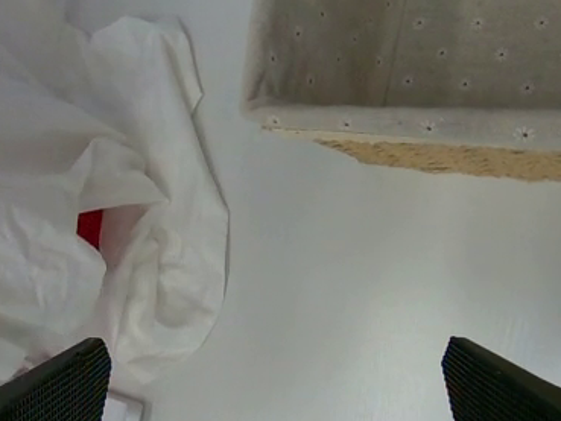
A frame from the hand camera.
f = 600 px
- Is the distance from the camera to the spot at (25, 297) smaller than the distance from the camera to the table at (288, 295)?
- Yes.
- From this vantage point, how far off is the spot at (239, 202)? In centimetres, please. Reply in plain English.
- The camera sees the spot at (239, 202) at a depth of 59.2 centimetres.
- Tell me the distance from the viewpoint to the spot at (529, 271). In centimetres, please. Reply in plain English.
- The spot at (529, 271) is at a depth of 44.3 centimetres.
- What's the camera's distance to the spot at (478, 395)? In centimetres, please. Reply in plain English.
- The estimated depth of the spot at (478, 395) from the camera is 12.0 centimetres.
- Distance from camera to the spot at (269, 269): does it exceed 100 centimetres?
- No.
- Work out how far the table at (288, 295) is from the spot at (269, 269). In centimetres, please. Reply in plain English.
- Measured point to point, the table at (288, 295) and the spot at (269, 269) are 3.2 centimetres apart.
- Distance of the spot at (25, 297) relative to the spot at (478, 395)? In centimetres, please. Reply in plain English.
- The Euclidean distance from the spot at (478, 395) to the spot at (25, 297) measures 42.6 centimetres.
